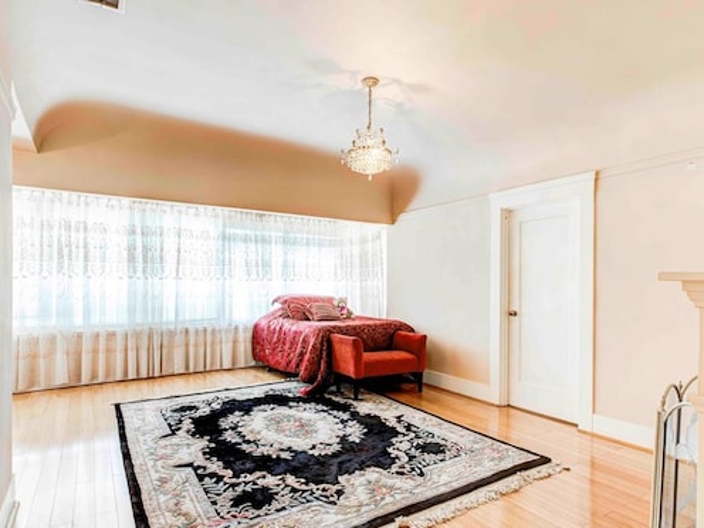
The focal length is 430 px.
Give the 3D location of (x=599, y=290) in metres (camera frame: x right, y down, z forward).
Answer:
(2.00, 0.22, 3.47)

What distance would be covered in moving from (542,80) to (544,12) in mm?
748

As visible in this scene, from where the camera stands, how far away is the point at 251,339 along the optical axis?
220 inches

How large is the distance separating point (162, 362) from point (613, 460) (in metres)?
4.56

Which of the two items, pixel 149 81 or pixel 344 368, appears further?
pixel 344 368

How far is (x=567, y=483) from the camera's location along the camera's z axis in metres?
2.54

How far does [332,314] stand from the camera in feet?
17.1

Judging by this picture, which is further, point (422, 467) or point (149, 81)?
point (149, 81)

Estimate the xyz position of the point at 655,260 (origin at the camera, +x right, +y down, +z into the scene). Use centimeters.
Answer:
(222, -2, 317)

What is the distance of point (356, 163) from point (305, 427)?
210 cm

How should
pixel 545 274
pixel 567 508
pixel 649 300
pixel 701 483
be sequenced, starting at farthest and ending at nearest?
1. pixel 545 274
2. pixel 649 300
3. pixel 567 508
4. pixel 701 483

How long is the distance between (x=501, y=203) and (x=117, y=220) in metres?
4.16

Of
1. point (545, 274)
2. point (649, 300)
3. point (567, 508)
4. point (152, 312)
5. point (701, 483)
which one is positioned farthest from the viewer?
point (152, 312)

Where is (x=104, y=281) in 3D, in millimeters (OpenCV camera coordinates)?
(-2754, 202, 4709)

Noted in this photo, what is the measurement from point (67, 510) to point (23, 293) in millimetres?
3052

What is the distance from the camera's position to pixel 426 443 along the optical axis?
10.00 feet

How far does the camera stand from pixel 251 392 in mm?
4319

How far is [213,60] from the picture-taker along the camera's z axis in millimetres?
2881

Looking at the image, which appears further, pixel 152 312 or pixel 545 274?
pixel 152 312

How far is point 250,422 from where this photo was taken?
11.2 ft

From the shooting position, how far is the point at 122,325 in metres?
4.79

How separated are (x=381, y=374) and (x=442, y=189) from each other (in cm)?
221

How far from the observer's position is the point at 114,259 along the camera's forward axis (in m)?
4.77
